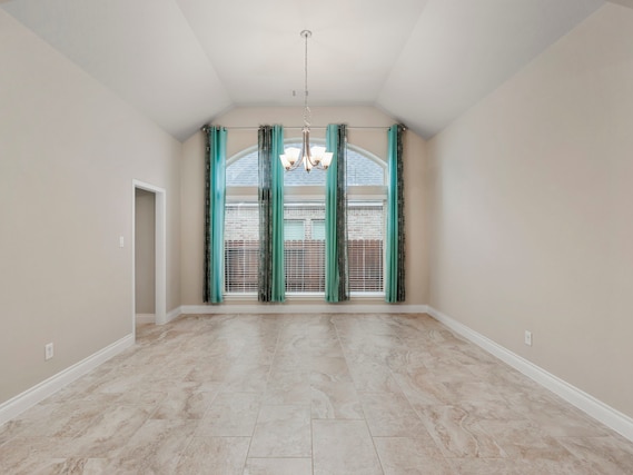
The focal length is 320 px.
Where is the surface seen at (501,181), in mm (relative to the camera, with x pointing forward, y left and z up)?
(3485, -1960, 593)

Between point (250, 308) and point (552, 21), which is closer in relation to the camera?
point (552, 21)

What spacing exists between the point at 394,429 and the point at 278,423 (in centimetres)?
78

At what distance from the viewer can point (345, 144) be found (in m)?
5.41

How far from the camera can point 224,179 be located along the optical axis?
208 inches

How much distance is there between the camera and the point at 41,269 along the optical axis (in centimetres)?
242

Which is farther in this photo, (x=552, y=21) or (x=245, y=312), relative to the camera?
(x=245, y=312)

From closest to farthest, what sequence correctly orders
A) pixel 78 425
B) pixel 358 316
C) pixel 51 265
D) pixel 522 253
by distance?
pixel 78 425
pixel 51 265
pixel 522 253
pixel 358 316

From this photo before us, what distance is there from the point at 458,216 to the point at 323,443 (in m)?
3.50

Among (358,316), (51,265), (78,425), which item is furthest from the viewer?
(358,316)

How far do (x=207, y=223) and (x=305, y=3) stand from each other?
135 inches

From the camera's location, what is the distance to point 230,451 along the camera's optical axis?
6.14 feet

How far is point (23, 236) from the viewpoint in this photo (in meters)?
2.26

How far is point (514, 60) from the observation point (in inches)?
121

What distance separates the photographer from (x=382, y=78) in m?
4.54

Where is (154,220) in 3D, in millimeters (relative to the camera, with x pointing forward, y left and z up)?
(4741, 2499, 256)

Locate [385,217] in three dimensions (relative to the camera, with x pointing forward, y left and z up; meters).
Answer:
(5.58, -1.19, 0.35)

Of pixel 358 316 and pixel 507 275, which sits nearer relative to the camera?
pixel 507 275

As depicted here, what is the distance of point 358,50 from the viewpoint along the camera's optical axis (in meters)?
3.83

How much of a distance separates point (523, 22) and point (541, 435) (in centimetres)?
312

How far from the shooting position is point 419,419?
2.26 meters

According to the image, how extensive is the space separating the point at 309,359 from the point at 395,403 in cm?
110

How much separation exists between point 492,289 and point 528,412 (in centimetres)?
149
